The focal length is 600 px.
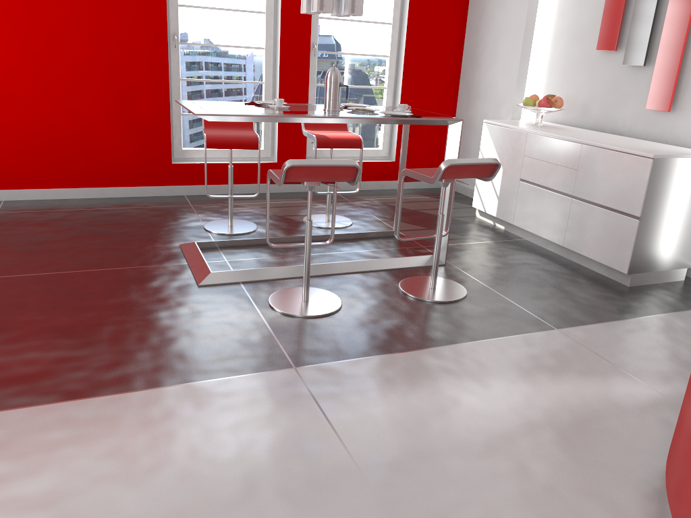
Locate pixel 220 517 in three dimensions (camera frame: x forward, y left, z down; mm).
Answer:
(1818, 378, 786)

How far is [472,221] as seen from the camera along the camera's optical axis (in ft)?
17.6

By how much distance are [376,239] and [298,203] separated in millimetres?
1213

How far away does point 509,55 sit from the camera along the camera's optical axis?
18.3ft

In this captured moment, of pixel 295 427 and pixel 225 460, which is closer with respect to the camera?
pixel 225 460

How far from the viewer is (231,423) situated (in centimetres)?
227

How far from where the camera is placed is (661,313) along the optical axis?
3.57 m

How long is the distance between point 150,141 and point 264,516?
4.27m

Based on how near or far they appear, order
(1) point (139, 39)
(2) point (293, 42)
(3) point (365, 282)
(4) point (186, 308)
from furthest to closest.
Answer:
1. (2) point (293, 42)
2. (1) point (139, 39)
3. (3) point (365, 282)
4. (4) point (186, 308)

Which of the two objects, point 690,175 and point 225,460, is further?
point 690,175

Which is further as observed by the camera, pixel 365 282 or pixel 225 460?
pixel 365 282

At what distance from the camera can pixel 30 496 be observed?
6.07 feet

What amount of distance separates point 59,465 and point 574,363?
7.44 ft

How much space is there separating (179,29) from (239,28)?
0.54 meters

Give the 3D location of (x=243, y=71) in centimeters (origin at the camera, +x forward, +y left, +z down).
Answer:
(560, 96, -176)

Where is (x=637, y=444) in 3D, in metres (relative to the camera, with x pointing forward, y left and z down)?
(2.30, -1.12, 0.72)

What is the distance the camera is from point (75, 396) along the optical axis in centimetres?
238

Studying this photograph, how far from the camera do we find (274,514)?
185 cm

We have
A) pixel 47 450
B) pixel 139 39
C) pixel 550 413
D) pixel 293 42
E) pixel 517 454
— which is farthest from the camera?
pixel 293 42

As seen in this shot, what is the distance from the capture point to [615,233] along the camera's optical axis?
3995 millimetres

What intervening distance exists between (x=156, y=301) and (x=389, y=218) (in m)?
2.51

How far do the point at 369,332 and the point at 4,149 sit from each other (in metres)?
3.72

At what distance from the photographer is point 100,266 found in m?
3.76
